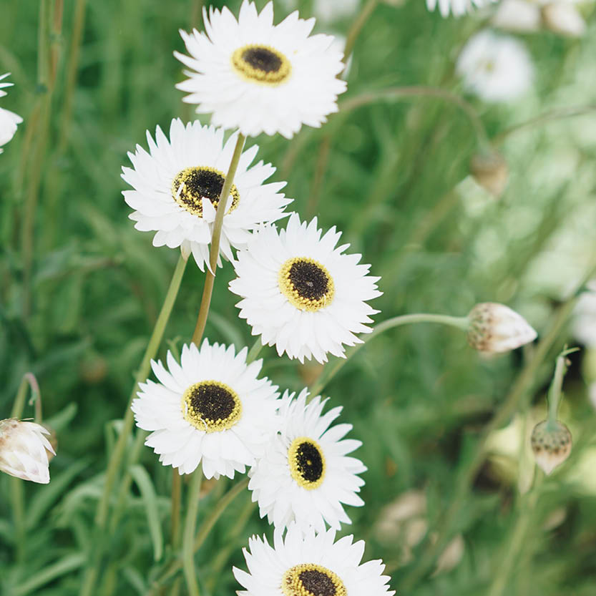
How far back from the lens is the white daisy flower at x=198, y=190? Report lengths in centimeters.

About 20.5cm.

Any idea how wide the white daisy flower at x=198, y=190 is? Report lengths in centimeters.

About 3.0cm.

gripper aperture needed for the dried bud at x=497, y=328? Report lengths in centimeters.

About 1.0cm.

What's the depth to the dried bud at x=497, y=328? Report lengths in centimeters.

About 22.4cm.

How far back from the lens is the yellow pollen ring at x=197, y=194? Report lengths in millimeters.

About 204mm.

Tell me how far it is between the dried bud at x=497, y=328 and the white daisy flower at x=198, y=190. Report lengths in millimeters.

About 66mm.

